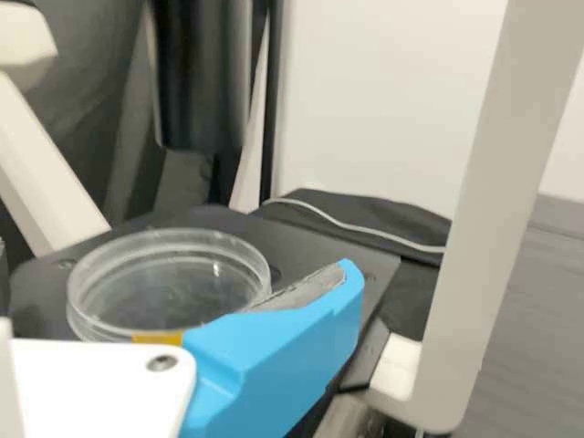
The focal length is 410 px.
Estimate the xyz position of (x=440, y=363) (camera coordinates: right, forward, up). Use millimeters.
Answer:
(47, 130, -46)

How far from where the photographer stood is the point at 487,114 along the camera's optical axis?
0.355 feet

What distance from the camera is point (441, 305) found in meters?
0.126

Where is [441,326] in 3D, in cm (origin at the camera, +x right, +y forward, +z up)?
(4.6, 12.7, -3.3)

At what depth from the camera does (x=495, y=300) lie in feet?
0.394

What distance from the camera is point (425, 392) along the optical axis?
134 millimetres

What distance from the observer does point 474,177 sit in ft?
0.371

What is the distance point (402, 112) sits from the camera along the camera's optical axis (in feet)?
2.354

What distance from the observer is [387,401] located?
0.446 feet

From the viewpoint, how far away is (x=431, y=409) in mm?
134

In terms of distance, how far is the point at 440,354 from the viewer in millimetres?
130
